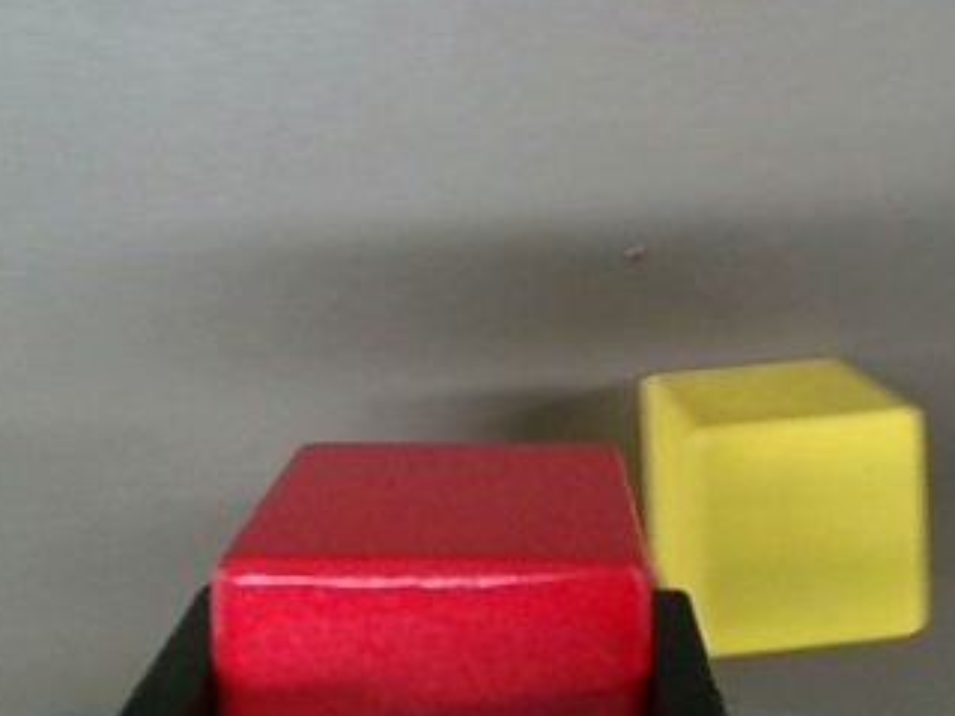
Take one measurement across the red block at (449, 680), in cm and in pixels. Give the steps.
Physical size ≈ 4.9 cm
Edges: (216, 680), (646, 680)
Apparent size = 646 − 216 = 430 px
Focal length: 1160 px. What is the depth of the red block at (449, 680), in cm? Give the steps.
Depth = focal length × physical size / apparent size = 1160 × 4.9 / 430 = 13.2 cm
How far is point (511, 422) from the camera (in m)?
0.279
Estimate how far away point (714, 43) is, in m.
0.273
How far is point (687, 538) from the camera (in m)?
0.239
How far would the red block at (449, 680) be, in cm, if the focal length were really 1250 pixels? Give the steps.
Depth = focal length × physical size / apparent size = 1250 × 4.9 / 430 = 14.2 cm
